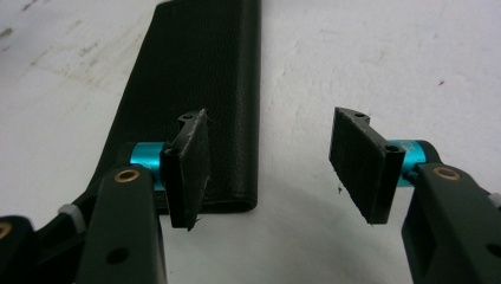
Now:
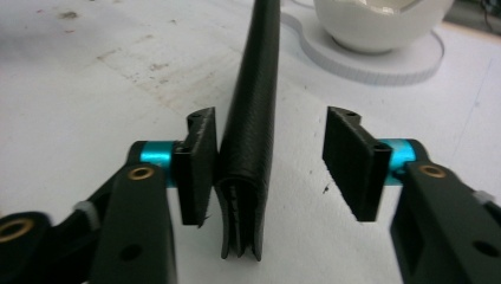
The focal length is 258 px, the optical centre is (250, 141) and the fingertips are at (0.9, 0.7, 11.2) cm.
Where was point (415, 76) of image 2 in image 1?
out of view
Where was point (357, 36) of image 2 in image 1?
out of view
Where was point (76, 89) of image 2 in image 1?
[13, 102]
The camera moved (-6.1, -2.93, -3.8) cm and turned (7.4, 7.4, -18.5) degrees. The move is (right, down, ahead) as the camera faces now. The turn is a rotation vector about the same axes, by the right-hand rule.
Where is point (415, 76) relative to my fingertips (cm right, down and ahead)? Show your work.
Same point in image 1: out of view, so can't triangulate
Depth ≈ 26.6 cm
Right of the camera ≈ 17.2 cm
Down from the camera ≈ -6.8 cm
Offset = (right, down, depth) - fingertips = (17.2, -6.8, 26.6) - (0.9, 0.7, 11.2) = (16.3, -7.5, 15.4) cm
Would closing now pinch that exact spot? no
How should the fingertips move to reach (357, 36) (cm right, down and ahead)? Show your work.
Same point in image 1: out of view, so can't triangulate
Depth ≈ 26.0 cm
Right of the camera ≈ 10.9 cm
Down from the camera ≈ -10.7 cm
Offset = (right, down, depth) - fingertips = (10.9, -10.7, 26.0) - (0.9, 0.7, 11.2) = (10.0, -11.4, 14.8) cm
Would closing now pinch that exact spot? no
